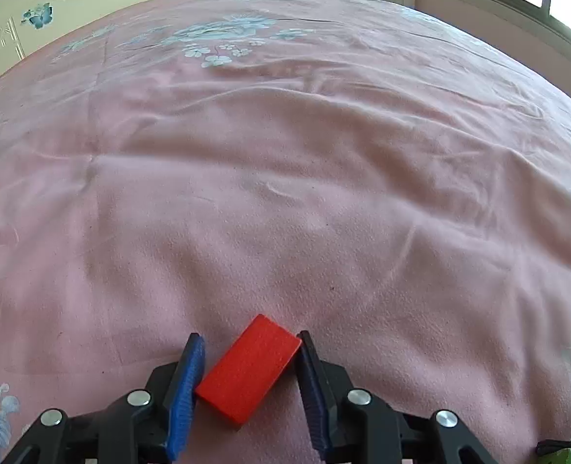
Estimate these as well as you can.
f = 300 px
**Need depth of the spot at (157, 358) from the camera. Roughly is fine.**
About 11 cm.

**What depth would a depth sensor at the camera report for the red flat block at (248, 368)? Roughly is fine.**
Close to 9 cm.

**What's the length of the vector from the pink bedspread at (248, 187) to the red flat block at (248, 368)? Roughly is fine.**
Somewhere around 11 cm.

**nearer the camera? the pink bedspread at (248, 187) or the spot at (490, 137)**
That's the pink bedspread at (248, 187).

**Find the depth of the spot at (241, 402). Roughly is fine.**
I'd say 9 cm.

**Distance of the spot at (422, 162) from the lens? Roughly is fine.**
Roughly 18 cm.

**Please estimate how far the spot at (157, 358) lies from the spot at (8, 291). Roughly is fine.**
About 12 cm, straight-line.

